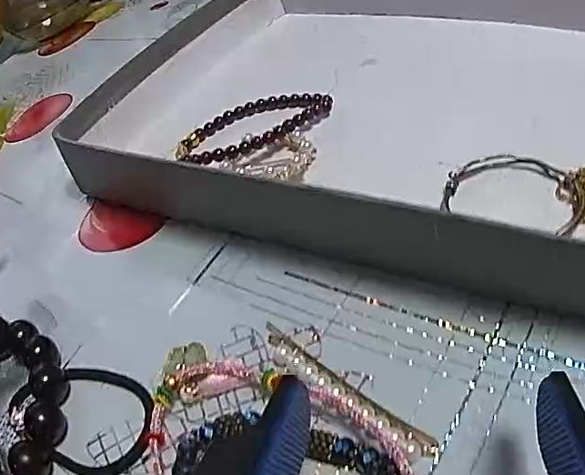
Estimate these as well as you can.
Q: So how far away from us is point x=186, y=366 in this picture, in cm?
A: Point x=186, y=366 sits about 17.8 cm away.
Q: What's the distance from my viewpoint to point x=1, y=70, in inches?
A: Point x=1, y=70 sits about 18.6 in away.
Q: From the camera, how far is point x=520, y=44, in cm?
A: Maybe 26.3 cm.
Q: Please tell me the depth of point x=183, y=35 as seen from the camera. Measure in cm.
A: The depth is 30.6 cm.
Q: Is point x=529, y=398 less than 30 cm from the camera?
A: Yes.
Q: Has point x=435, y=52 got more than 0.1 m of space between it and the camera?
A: Yes.
